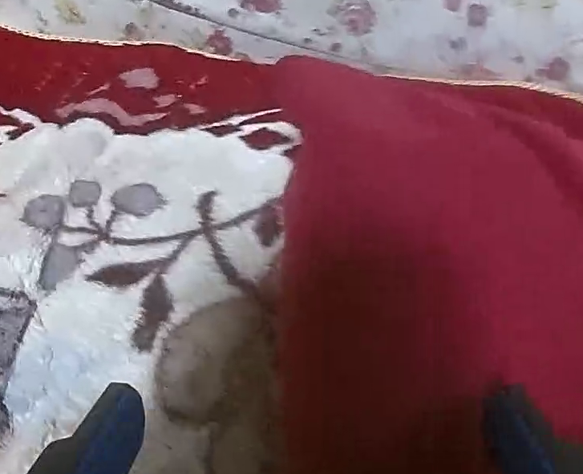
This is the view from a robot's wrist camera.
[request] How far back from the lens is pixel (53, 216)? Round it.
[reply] 23 centimetres
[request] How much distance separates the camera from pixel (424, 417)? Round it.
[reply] 12 centimetres
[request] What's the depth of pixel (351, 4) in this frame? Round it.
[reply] 37 centimetres
